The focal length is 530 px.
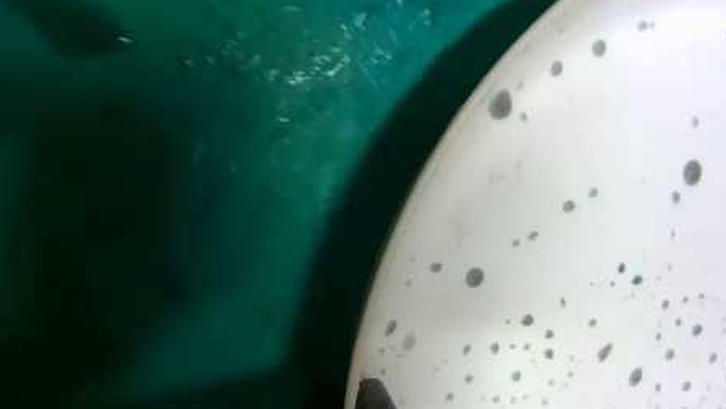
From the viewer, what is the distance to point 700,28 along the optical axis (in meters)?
0.120

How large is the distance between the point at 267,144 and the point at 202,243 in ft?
0.068

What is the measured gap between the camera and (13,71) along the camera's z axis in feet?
0.254

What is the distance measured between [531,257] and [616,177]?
2.8 centimetres

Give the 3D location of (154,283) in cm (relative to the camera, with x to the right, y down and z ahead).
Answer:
(-3.6, 1.4, 8.8)

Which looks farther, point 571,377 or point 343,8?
point 571,377

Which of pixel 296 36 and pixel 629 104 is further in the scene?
pixel 629 104

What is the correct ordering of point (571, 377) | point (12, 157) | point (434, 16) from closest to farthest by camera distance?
point (12, 157)
point (434, 16)
point (571, 377)

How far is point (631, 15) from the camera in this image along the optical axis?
112 millimetres

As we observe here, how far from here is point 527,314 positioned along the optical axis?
0.378ft

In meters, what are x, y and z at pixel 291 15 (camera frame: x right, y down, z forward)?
(-0.012, -0.033, 0.091)

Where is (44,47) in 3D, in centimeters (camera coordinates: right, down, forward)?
(-4.8, -2.4, 7.8)

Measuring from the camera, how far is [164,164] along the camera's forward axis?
0.284 feet

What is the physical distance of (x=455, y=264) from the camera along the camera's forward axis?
0.351ft

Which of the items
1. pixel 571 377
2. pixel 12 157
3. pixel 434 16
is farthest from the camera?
pixel 571 377

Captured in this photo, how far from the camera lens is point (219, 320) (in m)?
0.093

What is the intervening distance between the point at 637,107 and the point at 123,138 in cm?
10.6

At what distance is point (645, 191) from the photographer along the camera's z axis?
0.122 m

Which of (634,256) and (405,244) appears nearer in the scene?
(405,244)

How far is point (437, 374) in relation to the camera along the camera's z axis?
109mm

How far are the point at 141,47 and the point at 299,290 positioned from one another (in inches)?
1.95

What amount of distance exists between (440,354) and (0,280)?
0.081 metres

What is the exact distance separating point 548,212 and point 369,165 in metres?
0.042
